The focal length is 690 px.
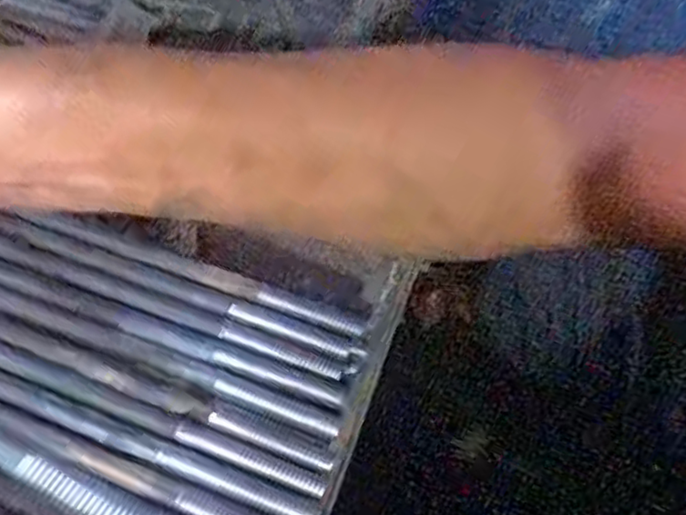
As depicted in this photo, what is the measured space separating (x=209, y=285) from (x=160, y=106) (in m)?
0.132

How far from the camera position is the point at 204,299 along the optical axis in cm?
32.4

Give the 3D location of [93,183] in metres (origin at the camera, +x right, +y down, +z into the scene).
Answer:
(-0.082, -0.024, 0.217)

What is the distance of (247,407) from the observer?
0.988 feet

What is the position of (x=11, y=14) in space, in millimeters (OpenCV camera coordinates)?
(-384, -283, 759)

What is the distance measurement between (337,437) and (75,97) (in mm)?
179

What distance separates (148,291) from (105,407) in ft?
0.200

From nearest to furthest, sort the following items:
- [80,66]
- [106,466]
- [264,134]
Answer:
[80,66]
[264,134]
[106,466]

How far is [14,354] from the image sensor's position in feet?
0.974

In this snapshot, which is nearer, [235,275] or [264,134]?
[264,134]

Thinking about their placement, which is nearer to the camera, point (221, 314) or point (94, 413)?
point (94, 413)

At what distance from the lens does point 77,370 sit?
297mm

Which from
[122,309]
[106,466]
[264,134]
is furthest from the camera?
[122,309]

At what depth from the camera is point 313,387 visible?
31.0 cm

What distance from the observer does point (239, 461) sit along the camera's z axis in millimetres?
289

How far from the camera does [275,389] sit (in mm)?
307

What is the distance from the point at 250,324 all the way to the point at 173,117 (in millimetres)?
132

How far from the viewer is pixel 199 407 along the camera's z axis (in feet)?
0.976

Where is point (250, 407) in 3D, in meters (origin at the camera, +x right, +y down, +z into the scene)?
(-0.042, 0.067, 0.301)

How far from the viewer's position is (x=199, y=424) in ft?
0.966

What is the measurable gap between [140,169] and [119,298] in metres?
0.117

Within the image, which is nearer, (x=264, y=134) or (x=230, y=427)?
(x=264, y=134)

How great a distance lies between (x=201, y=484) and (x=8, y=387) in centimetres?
9.7
